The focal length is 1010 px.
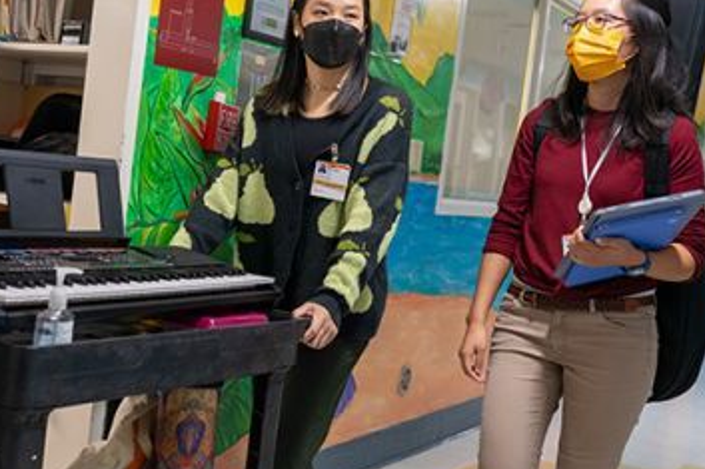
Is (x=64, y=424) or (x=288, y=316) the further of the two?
(x=64, y=424)

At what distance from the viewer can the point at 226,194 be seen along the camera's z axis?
2392mm

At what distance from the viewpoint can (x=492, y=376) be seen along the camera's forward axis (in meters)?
2.33

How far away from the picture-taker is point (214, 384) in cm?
193

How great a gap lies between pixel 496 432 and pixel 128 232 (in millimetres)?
1101

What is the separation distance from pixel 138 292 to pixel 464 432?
3.50m

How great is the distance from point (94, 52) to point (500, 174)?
2.87 metres

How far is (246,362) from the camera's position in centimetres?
185

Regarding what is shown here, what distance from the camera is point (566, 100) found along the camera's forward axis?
2.35m

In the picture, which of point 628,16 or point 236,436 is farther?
point 236,436

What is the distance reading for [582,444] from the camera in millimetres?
2219

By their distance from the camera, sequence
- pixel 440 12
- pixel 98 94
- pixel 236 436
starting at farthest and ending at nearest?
pixel 440 12, pixel 236 436, pixel 98 94

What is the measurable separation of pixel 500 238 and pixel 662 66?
52cm

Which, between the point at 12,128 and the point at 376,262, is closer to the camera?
the point at 376,262

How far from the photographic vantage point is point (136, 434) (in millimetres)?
1948

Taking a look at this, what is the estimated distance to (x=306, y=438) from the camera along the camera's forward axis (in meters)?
2.34

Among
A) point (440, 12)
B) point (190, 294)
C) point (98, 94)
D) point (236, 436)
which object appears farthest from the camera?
point (440, 12)

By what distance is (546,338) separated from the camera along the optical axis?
2.26 meters

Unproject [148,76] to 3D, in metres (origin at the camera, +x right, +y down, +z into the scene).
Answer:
(-0.54, -0.41, 2.66)

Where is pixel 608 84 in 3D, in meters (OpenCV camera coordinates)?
(0.56, -0.33, 2.27)

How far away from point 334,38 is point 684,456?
3428 mm

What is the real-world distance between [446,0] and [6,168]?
8.91 feet

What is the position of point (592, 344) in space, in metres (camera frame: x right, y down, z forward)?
(0.52, 0.24, 2.20)
